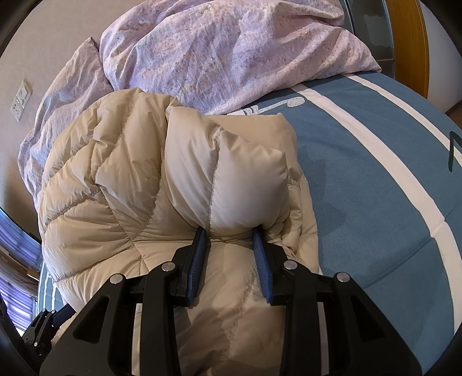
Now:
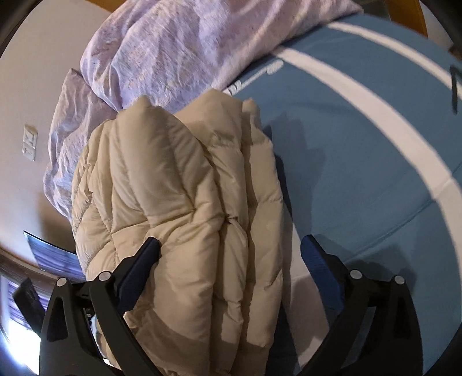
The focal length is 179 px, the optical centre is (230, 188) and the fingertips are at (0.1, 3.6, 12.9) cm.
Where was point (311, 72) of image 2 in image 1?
[332, 115]
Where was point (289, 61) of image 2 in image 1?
[311, 100]
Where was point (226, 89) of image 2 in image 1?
[241, 110]
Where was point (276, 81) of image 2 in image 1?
[296, 115]
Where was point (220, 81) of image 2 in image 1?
[237, 101]
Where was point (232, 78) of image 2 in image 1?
[250, 101]
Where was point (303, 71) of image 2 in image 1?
[324, 112]
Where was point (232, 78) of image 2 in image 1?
[249, 101]
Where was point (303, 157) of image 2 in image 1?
[327, 194]
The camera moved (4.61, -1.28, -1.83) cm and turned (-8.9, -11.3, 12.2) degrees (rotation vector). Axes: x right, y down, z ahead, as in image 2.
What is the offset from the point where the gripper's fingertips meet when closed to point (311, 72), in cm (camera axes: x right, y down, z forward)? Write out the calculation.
In image 1: (332, 115)
Lens distortion: large, but it mostly cancels out here
Corrected for the turn = (332, 115) rotated by (8.9, 11.3, -12.2) degrees = (372, 35)
Shift in x = 372 - 311 = 61 px
Pixels from centre = 372 - 230 = 142 px
Depth = (focal length · move right - pixels from centre · move ahead) / shift = (179 · 4.61 - 142 · (-1.83)) / 61 = (825.19 - (-259.86)) / 61 = 1085.05 / 61 = 17.8 cm
Right of the camera ≈ 10.4 cm
Down from the camera ≈ -14.9 cm
Offset = (right, down, depth) - fingertips = (10.4, -14.9, 17.8) - (0.1, 3.6, 12.9) = (10.3, -18.5, 4.9) cm
Between the fingers? no
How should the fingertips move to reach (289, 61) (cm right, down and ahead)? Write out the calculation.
In image 1: (311, 100)
Lens distortion: large, but it mostly cancels out here
Corrected for the turn = (311, 100) rotated by (8.9, 11.3, -12.2) degrees = (341, 25)
Shift in x = 341 - 289 = 52 px
Pixels from centre = 341 - 230 = 111 px
Depth = (focal length · move right - pixels from centre · move ahead) / shift = (179 · 4.61 - 111 · (-1.83)) / 52 = (825.19 - (-203.13)) / 52 = 1028.32 / 52 = 19.8 cm
Right of the camera ≈ 8.4 cm
Down from the camera ≈ -18.1 cm
Offset = (right, down, depth) - fingertips = (8.4, -18.1, 19.8) - (0.1, 3.6, 12.9) = (8.3, -21.7, 6.9) cm
Between the fingers? no
